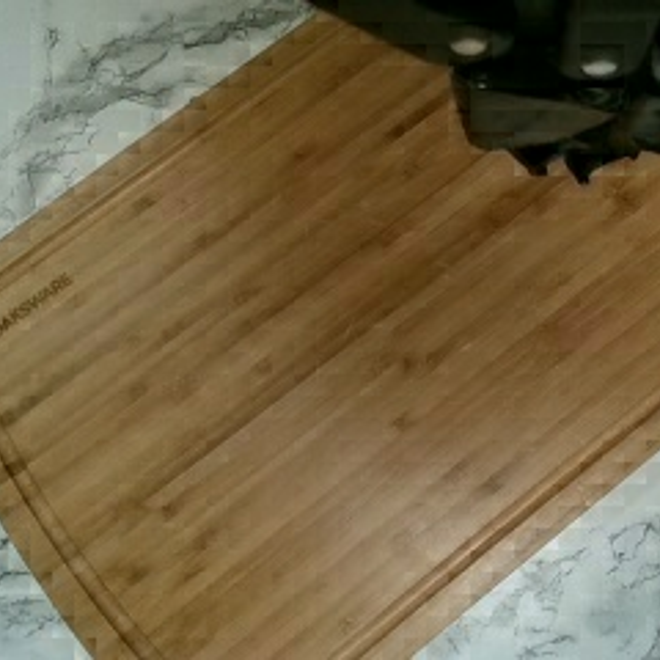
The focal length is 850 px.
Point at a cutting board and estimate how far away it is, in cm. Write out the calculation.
Location: (389, 358)
Endpoints: (205, 93), (537, 549)
Size in the image = √((537 - 205)² + (549 - 93)²) = 564 px
Physical size ≈ 29.5 cm
Depth = focal length × physical size / size in the image = 850 × 29.5 / 564 = 44.5 cm
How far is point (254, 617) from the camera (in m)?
0.405
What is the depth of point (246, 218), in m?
0.446
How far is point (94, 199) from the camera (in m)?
0.454
